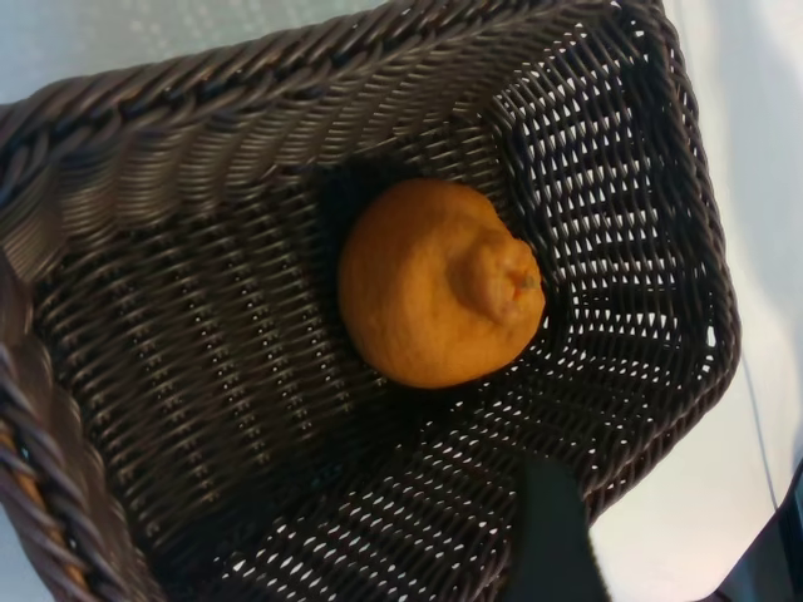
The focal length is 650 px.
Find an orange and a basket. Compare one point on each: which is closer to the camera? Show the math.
Orange: pixel (439, 282), depth ~ 18.3 cm
Basket: pixel (252, 74), depth ~ 13.1 cm
Compare the depths: 13.1 < 18.3
Answer: basket
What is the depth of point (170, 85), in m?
0.124
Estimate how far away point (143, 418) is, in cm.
17.3
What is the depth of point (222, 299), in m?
0.183
